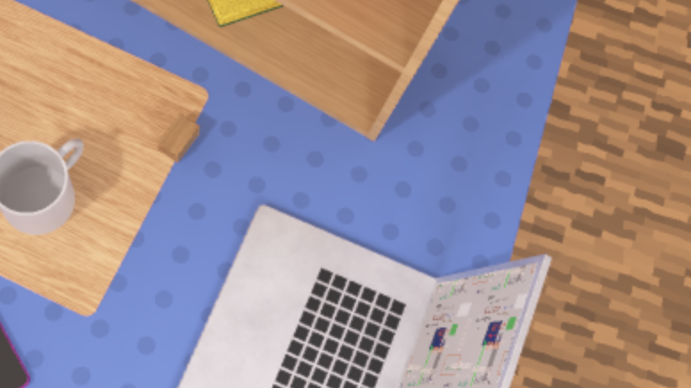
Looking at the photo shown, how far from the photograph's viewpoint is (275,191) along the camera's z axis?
1149 mm

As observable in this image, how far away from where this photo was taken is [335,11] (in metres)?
1.010

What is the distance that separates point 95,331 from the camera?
1.055 meters

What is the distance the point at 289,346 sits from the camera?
3.542 ft

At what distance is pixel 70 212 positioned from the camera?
3.553 ft

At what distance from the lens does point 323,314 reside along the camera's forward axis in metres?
1.099

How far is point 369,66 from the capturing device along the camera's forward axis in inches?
47.73

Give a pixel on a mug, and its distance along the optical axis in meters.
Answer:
(34, 185), 1.088 meters

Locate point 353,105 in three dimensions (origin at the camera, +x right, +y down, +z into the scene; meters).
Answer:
(0.010, -0.114, 1.191)

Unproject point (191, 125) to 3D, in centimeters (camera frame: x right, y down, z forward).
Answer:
(-19.1, -8.5, 112.3)

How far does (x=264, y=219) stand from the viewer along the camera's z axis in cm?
112.2
